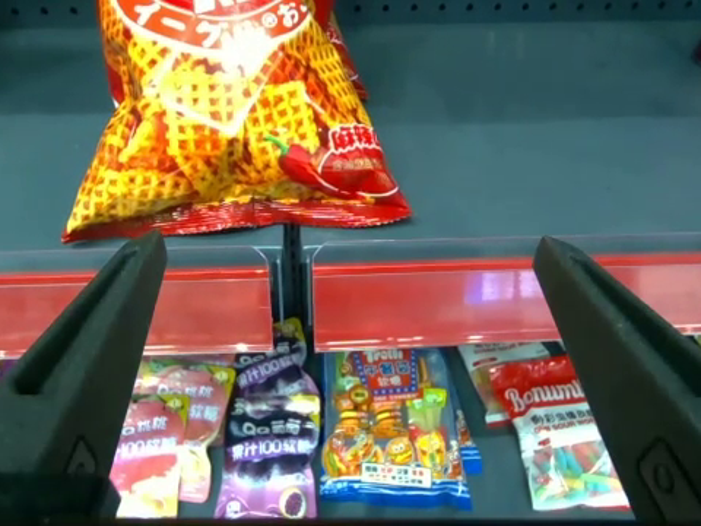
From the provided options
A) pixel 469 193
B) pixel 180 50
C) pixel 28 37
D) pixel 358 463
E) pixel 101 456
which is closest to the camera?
pixel 101 456

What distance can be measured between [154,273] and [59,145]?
19.3cm

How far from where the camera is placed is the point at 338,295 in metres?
0.198

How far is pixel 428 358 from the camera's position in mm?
577

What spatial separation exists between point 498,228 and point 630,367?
5.22 inches

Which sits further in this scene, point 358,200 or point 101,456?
point 358,200

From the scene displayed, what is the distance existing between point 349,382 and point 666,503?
472 millimetres

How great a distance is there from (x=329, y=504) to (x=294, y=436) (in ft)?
0.252

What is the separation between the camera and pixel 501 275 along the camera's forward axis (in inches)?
7.86

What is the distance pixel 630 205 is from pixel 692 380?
0.574 feet

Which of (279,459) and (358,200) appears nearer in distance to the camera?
(358,200)

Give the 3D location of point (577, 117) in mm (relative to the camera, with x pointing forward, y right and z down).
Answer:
(299, 135, -87)

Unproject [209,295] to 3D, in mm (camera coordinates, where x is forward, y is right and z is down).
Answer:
(195, -58, 14)

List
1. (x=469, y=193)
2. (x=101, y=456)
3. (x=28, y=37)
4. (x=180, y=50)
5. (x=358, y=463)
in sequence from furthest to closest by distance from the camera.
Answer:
(x=358, y=463)
(x=28, y=37)
(x=469, y=193)
(x=180, y=50)
(x=101, y=456)

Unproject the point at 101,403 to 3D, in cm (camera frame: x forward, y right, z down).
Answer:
(8.5, -4.5, 2.6)

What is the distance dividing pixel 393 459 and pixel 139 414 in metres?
0.272

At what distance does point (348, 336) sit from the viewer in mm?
205

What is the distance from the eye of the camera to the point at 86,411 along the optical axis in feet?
0.257

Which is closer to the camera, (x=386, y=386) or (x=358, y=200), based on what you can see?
(x=358, y=200)

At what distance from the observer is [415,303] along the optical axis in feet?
0.661

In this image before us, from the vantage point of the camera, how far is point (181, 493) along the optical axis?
47.2cm

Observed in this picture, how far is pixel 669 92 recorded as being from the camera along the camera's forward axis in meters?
0.330

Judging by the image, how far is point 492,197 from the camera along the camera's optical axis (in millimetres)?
234
